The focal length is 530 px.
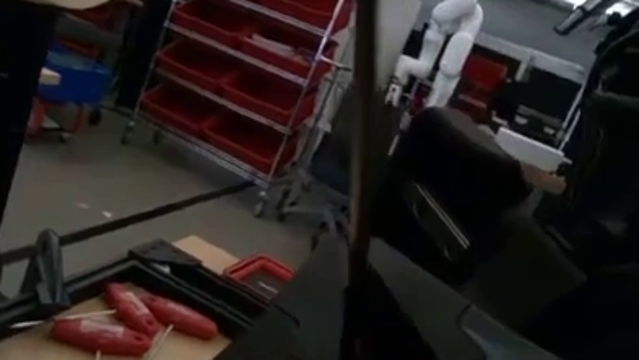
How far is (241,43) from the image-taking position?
329.3 cm

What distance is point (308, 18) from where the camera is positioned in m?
3.192

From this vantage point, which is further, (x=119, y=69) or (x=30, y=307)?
(x=119, y=69)

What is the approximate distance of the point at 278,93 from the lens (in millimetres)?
3361

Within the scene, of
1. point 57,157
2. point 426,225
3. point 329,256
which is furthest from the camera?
point 57,157

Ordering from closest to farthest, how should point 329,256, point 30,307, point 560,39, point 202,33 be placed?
1. point 329,256
2. point 30,307
3. point 202,33
4. point 560,39

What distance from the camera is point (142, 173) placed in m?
3.159

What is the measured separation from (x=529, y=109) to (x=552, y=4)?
1.124 meters

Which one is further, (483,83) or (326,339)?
(483,83)

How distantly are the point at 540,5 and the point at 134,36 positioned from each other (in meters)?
2.899

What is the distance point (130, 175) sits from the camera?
10.024 feet

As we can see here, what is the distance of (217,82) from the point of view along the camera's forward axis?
11.021 feet

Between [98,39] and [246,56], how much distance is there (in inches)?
42.24

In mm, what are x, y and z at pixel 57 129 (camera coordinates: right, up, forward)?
(-1606, 309, 3146)

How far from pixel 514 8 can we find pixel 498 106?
1194mm

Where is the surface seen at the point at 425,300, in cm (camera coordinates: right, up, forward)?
(1.5, -1.7, 7.6)

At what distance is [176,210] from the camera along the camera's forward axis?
2853 millimetres

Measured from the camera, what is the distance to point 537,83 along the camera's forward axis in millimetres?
3275

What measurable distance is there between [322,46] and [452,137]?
3114 mm

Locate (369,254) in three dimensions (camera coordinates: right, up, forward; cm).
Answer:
(0.9, -1.3, 9.5)

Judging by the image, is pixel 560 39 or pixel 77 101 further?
pixel 560 39

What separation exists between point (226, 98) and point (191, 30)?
51.4cm

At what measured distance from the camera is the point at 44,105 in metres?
3.039
